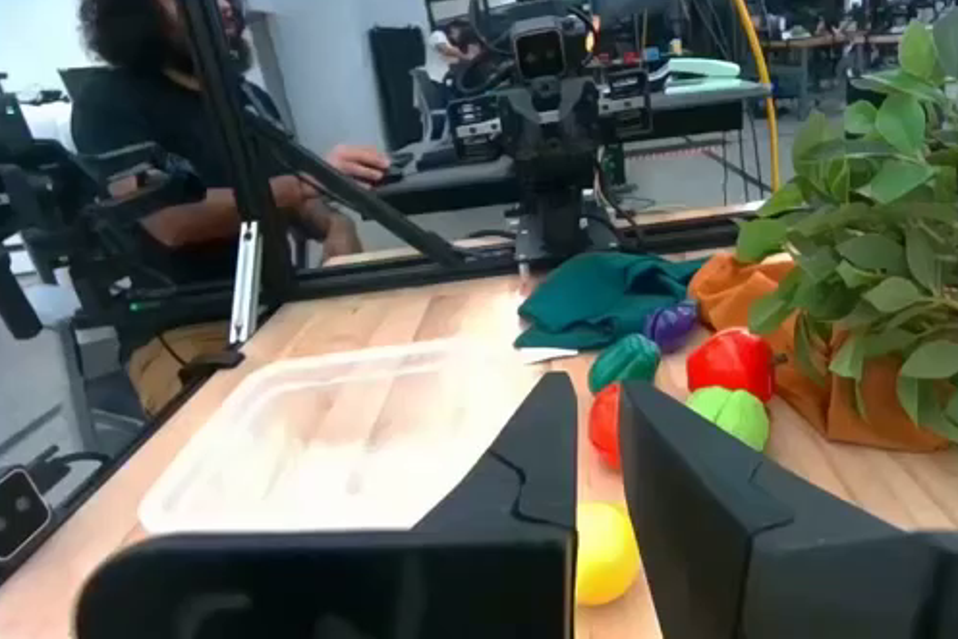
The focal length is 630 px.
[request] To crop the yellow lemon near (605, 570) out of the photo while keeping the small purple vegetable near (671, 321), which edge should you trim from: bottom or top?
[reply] bottom
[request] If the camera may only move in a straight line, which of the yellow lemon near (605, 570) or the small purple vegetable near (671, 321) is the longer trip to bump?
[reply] the small purple vegetable
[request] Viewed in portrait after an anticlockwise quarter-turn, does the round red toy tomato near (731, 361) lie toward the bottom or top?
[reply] top
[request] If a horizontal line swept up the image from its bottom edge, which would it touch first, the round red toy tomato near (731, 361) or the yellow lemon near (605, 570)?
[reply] the yellow lemon
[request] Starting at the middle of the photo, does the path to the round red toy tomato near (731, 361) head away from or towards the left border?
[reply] away from
